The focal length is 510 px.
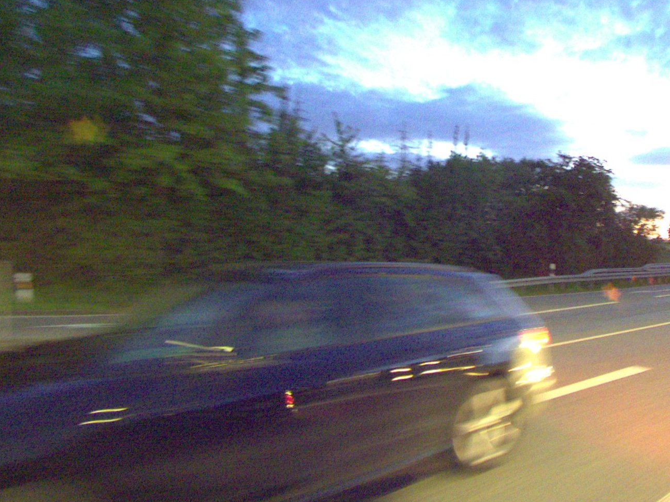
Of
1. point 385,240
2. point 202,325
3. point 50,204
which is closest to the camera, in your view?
point 202,325

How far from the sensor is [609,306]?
14.9 m

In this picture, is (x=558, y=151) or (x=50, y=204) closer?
(x=50, y=204)

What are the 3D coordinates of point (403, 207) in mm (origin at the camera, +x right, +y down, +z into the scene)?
(3126, -1898, 22958)

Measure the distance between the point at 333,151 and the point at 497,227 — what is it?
9.44m

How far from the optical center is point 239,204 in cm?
1960

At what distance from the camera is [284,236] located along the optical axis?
20.6 m

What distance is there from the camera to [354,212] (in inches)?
910

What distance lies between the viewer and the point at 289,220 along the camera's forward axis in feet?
69.7

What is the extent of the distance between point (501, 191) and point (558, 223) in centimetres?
646

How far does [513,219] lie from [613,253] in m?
10.1

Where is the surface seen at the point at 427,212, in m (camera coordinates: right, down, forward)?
(4.52, -1.81, 24.83)

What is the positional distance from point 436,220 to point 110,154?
13974 mm

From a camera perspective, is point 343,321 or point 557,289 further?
point 557,289

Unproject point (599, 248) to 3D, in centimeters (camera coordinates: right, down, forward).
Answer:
(1696, -20, 3145)

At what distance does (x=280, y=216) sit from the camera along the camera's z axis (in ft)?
68.2

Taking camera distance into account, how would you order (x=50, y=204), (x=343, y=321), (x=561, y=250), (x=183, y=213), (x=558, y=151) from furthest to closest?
(x=558, y=151) → (x=561, y=250) → (x=50, y=204) → (x=183, y=213) → (x=343, y=321)

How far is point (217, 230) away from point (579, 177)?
2169cm

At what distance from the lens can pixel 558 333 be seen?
9.51 meters

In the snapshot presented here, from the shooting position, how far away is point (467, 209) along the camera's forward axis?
25.6 metres

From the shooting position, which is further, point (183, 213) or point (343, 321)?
point (183, 213)

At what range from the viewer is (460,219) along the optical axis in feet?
84.0

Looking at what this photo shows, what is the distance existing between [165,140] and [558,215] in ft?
71.8
